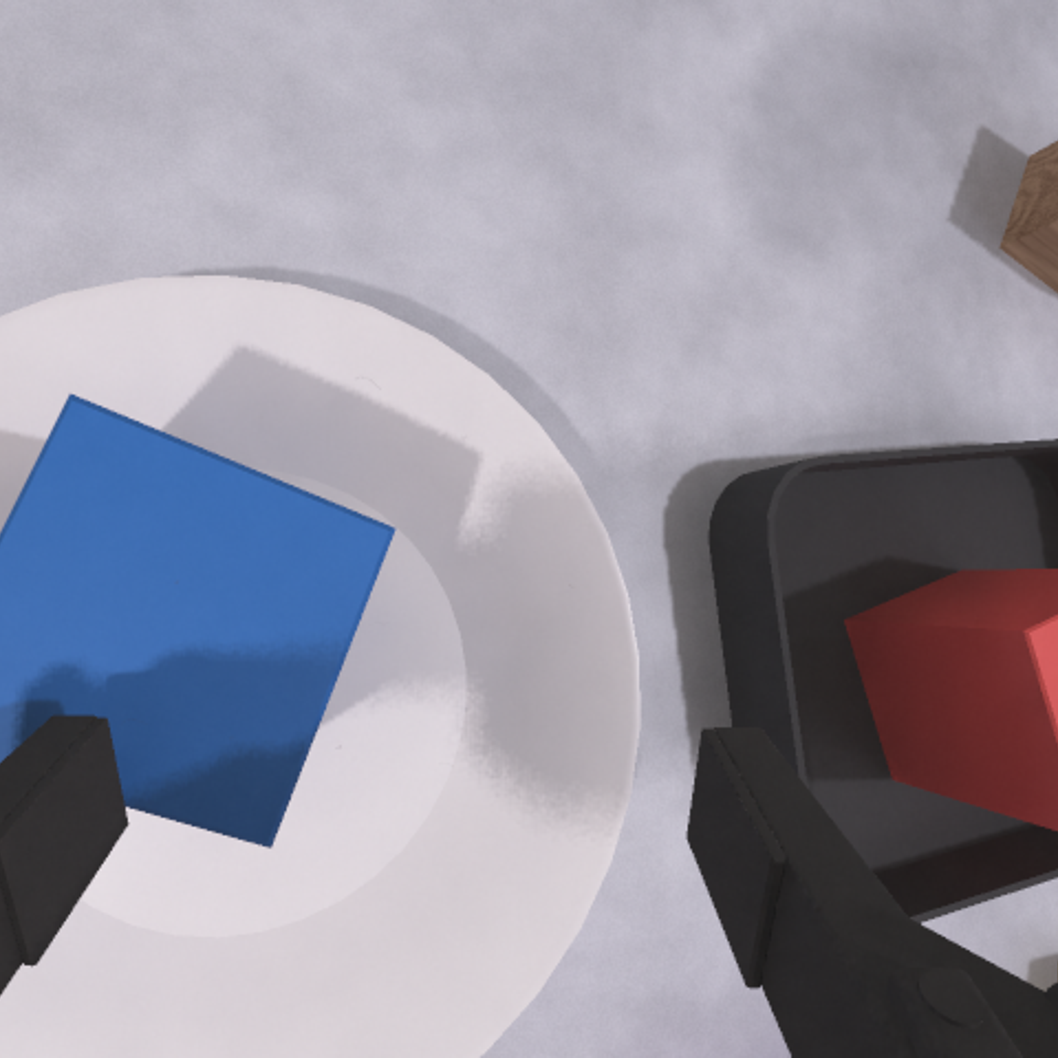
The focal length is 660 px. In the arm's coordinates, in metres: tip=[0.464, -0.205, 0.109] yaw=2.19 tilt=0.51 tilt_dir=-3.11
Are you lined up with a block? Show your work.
Block: pixel (157, 622)
Where the gripper would land: (338, 690)
Gap right in the image ≈ -0.039 m
Gap up in the image ≈ 0.021 m
Image right, in the arm's axes = (cos(yaw), sin(yaw)) = (cos(2.19), sin(2.19)) = (-0.580, 0.814)
Image up, in the arm's axes = (-sin(yaw), cos(yaw)) = (-0.814, -0.580)
Move = gap right × image right + gap up × image up = -0.039 × (-0.580, 0.814) + 0.021 × (-0.814, -0.580) = (0.006, -0.044) m
Target = tip + move = (0.464, -0.205) + (0.006, -0.044) = (0.470, -0.249) m
Length of the move = √(0.006² + (-0.044)²) = 0.044 m
Lined up (within 0.02 m)? 0.044 ≥ 0.02, so no
